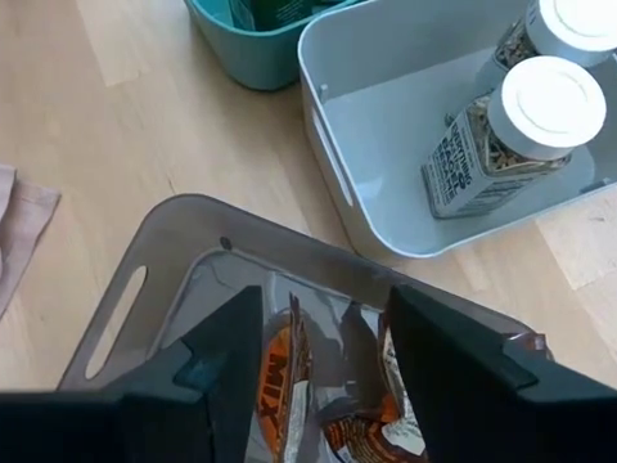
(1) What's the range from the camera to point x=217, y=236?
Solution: 0.252 m
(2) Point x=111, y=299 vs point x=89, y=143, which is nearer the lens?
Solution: Point x=111, y=299
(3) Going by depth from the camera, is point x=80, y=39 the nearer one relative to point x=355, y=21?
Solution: No
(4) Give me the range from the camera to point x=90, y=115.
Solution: 0.287 m
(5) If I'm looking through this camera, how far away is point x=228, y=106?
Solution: 0.295 m
